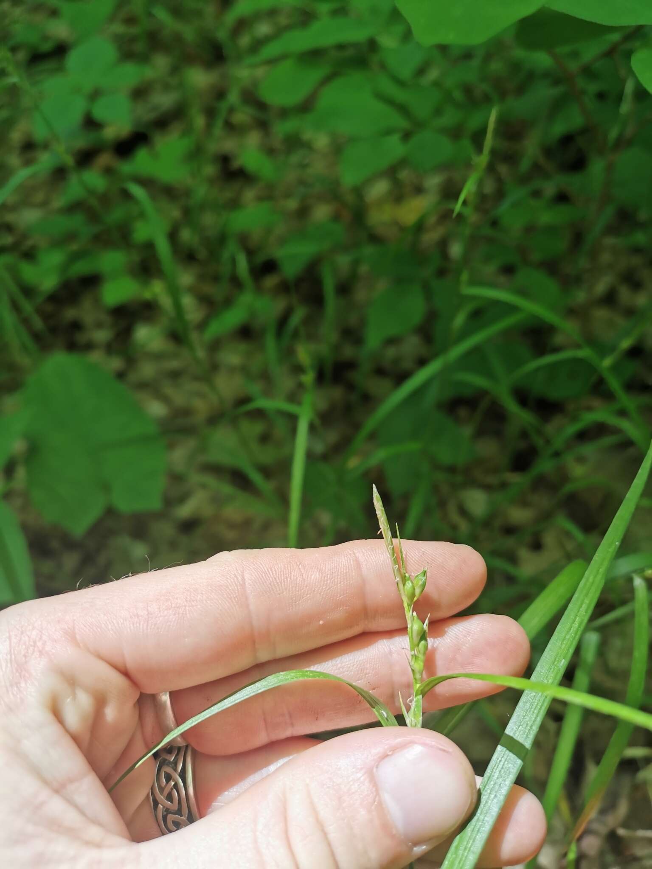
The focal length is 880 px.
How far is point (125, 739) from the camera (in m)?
0.168
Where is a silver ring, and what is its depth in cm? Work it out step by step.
Position in the image: (174, 788)
Edge pixels: (173, 831), (175, 746)
Apparent span = sqrt((175 - 173)**2 + (831 - 746)**2) = 85 px
Real span ~ 1.7 cm
Depth = focal length * real span / apparent span = 880 * 1.7 / 85 = 17.6 cm
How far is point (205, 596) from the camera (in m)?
0.169
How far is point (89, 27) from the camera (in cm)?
24.2
